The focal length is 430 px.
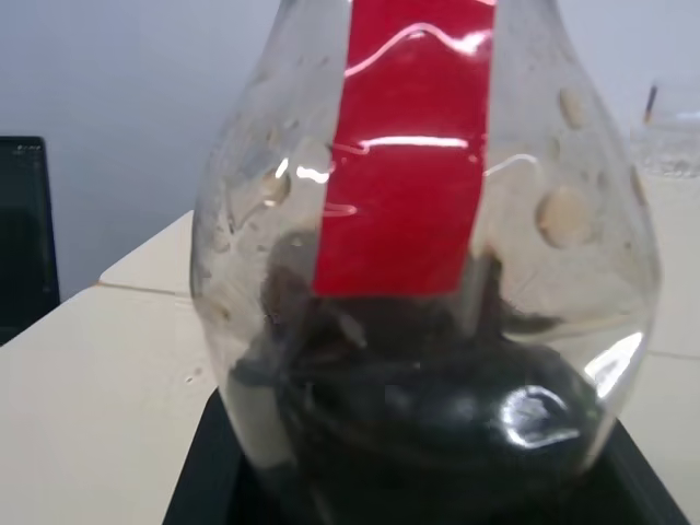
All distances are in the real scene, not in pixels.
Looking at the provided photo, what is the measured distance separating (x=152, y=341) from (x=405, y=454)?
0.195m

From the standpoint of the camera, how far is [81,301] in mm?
265

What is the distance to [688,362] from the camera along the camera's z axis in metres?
0.186

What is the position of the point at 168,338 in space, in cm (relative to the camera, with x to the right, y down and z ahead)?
(-9.5, 3.9, 22.6)

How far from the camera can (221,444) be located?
0.222ft

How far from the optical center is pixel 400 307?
5.07 inches

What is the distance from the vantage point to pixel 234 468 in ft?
0.208

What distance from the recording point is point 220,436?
0.068 metres

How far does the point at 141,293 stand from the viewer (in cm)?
27.1

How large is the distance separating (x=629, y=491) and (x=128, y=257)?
32.9 centimetres

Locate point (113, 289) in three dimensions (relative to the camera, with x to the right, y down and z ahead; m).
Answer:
(-0.153, 0.016, 0.277)

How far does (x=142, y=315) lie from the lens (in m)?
0.249

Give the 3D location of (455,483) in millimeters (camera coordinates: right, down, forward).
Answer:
(16, 33, 63)

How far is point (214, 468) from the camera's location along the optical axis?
6.4 centimetres
